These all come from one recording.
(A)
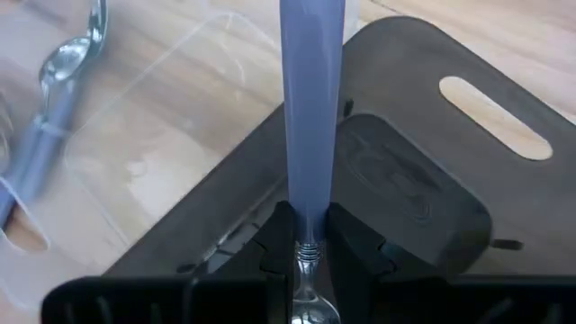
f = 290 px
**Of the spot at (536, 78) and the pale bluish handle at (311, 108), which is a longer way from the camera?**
The spot at (536, 78)

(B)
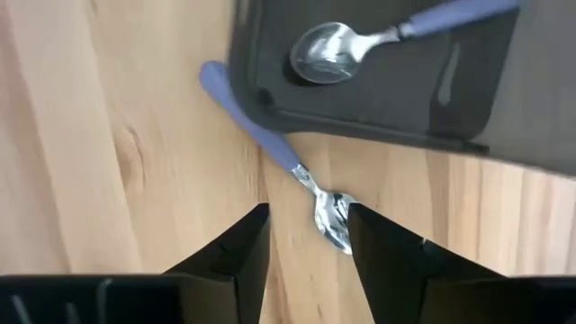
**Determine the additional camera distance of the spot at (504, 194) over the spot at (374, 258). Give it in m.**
0.147 meters

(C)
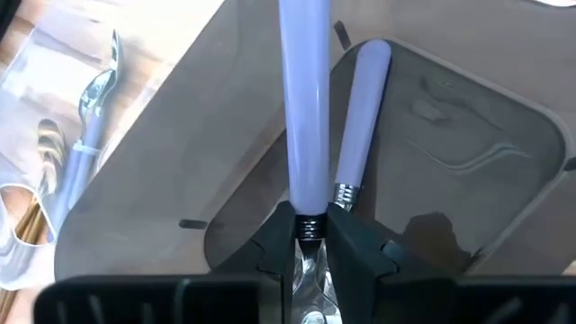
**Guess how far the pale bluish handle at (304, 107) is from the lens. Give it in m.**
0.091 meters

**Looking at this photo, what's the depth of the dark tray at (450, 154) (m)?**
0.143 meters

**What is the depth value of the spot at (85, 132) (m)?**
0.276 meters

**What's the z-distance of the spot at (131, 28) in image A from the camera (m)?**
0.242 meters

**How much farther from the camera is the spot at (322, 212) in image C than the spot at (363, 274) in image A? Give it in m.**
0.036 meters

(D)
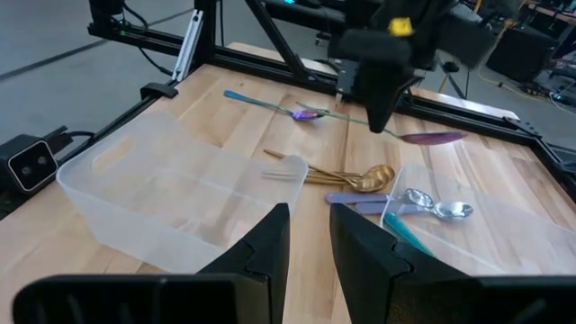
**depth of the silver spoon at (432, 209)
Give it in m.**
0.406 meters

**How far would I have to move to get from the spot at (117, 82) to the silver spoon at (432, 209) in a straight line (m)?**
2.317 meters

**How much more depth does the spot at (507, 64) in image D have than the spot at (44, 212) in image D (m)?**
3.728 meters

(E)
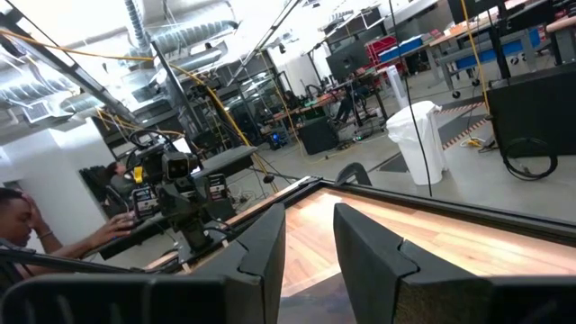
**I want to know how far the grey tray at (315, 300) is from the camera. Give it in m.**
0.419 meters

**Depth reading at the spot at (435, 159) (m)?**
2.458 meters

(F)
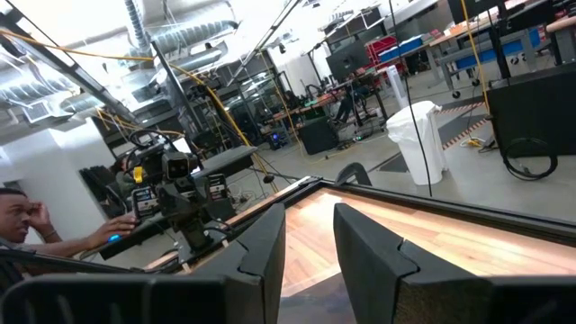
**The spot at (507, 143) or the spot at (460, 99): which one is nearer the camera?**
The spot at (507, 143)

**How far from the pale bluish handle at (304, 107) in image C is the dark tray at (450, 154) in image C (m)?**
0.092 meters

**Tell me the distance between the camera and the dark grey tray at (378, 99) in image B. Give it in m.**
0.199 meters

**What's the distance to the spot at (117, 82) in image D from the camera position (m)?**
2.101 meters

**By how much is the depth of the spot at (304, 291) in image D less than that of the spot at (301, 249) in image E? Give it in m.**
0.301 meters

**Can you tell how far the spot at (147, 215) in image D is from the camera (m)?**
0.317 meters

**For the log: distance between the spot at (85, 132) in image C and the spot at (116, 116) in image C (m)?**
0.039 meters

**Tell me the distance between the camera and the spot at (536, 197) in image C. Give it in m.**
0.124 meters

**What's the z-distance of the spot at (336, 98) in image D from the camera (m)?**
0.634 meters

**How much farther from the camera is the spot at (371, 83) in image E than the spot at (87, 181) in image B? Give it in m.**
5.037 meters

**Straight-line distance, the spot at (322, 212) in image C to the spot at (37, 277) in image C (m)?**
0.299 meters

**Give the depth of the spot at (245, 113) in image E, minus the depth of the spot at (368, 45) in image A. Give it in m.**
5.917 meters

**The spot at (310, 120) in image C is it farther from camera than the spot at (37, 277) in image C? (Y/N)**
N

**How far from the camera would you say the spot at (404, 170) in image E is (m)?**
2.995 meters

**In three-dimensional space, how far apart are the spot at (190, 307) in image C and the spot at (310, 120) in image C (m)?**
0.067 meters

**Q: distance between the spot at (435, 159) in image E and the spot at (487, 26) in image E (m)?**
1.375 meters

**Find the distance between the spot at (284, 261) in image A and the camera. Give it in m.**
0.065 meters

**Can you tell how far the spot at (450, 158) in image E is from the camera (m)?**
2.906 meters

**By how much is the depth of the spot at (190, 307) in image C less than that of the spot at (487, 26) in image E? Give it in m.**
2.611 meters

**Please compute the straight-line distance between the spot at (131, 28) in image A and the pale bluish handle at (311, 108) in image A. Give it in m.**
0.228 meters

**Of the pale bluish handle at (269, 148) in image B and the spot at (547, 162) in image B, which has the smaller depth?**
The pale bluish handle at (269, 148) in image B

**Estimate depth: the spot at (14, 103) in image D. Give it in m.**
1.704 meters

